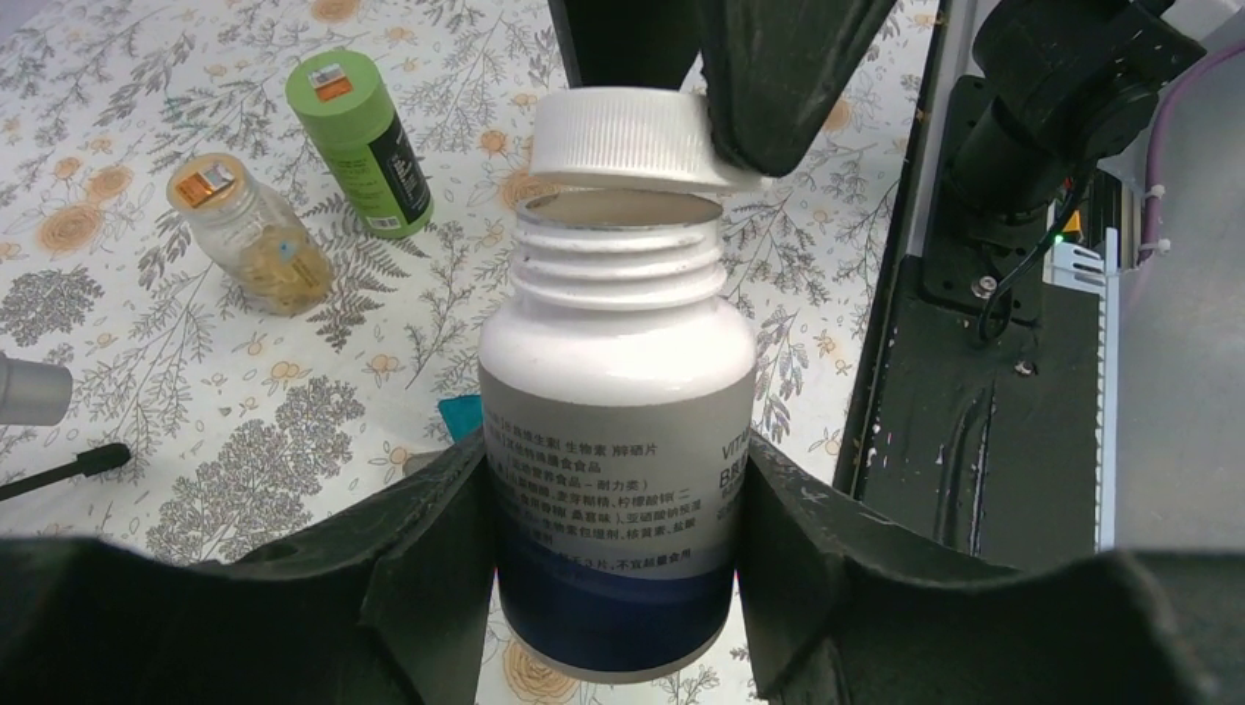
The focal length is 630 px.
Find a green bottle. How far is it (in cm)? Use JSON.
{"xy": [360, 140], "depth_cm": 34.1}
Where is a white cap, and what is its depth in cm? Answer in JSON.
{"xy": [624, 140], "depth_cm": 8.4}
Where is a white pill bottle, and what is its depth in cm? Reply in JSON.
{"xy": [617, 441], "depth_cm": 9.4}
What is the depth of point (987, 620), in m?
0.046
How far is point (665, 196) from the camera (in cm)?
9.6
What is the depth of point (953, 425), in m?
0.354
